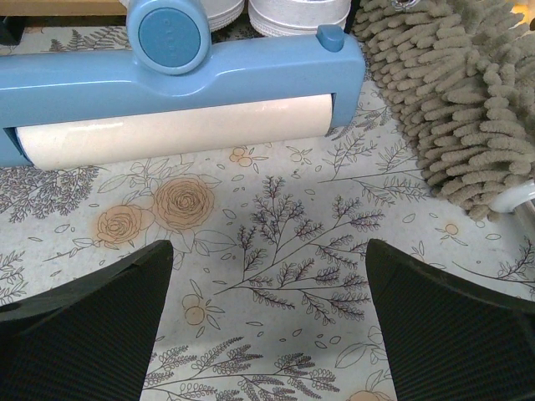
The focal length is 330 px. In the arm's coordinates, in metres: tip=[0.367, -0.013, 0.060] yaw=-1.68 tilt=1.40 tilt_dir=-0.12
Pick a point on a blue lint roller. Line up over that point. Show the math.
Blue lint roller: pixel (173, 95)
Going straight down, the gripper lands at: (262, 276)
Error right in the picture ≈ -0.055 m
Error up in the picture ≈ 0.085 m
Picture right, in the arm's axes = (cos(yaw), sin(yaw)) = (cos(-1.68), sin(-1.68)) = (-0.109, -0.994)
Picture up, in the arm's axes = (-sin(yaw), cos(yaw)) = (0.994, -0.109)
Move = error right · picture right + error up · picture up = -0.055 · (-0.109, -0.994) + 0.085 · (0.994, -0.109) = (0.090, 0.045) m
New position = tip + move = (0.367, -0.013) + (0.090, 0.045) = (0.457, 0.032) m
Distance to move = √(0.090² + 0.045²) = 0.101 m
Already lined up (within 0.02 m)? 0.101 ≥ 0.02, so no
